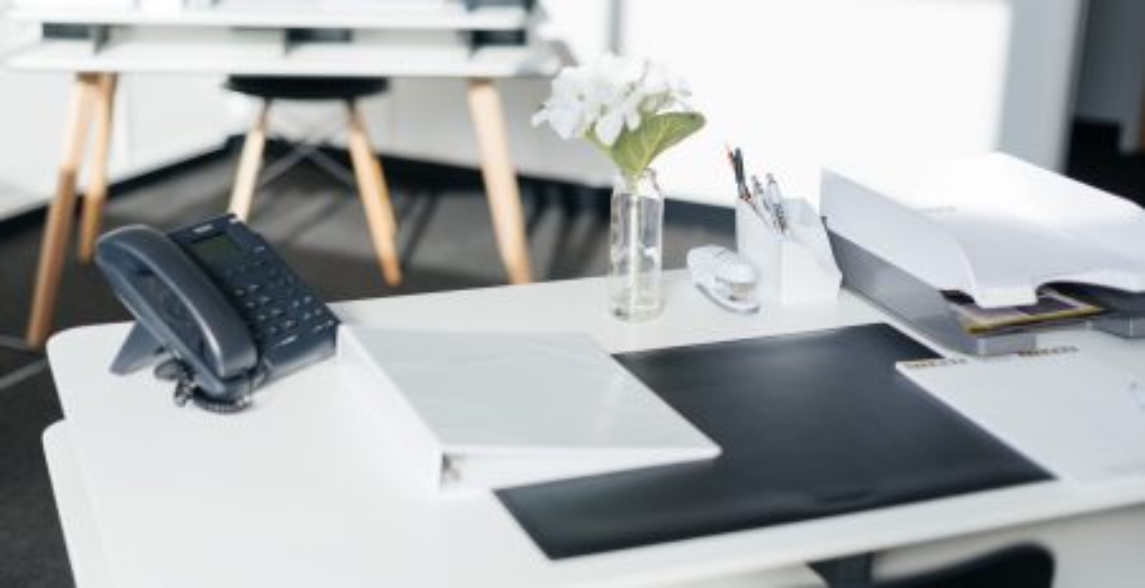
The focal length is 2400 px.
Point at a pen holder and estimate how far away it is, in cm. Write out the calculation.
Position in the image: (790, 255)
Opposite edges: (736, 202), (833, 301)
Size in the image = sqrt((833 - 736)^2 + (301 - 202)^2) = 139 px
Physical size ≈ 16.0 cm
Distance = focal length * physical size / size in the image = 2400 * 16.0 / 139 = 276.3 cm
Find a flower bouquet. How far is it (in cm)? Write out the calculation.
Position in the image: (632, 146)
Opposite edges: (614, 57), (645, 319)
Size in the image = sqrt((645 - 614)^2 + (319 - 57)^2) = 264 px
Physical size ≈ 28.6 cm
Distance = focal length * physical size / size in the image = 2400 * 28.6 / 264 = 260.0 cm
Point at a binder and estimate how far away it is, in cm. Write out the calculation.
Position in the image: (507, 408)
Opposite edges: (339, 367), (716, 449)
Size in the image = sqrt((716 - 339)^2 + (449 - 367)^2) = 386 px
Physical size ≈ 37.7 cm
Distance = focal length * physical size / size in the image = 2400 * 37.7 / 386 = 234.4 cm
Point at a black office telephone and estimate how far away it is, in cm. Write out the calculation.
Position in the image: (212, 309)
Opposite edges: (97, 255), (324, 357)
Size in the image = sqrt((324 - 97)^2 + (357 - 255)^2) = 249 px
Physical size ≈ 25.6 cm
Distance = focal length * physical size / size in the image = 2400 * 25.6 / 249 = 246.7 cm
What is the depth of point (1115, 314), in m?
2.662
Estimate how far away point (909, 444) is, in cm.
236.0
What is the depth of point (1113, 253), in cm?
270.6
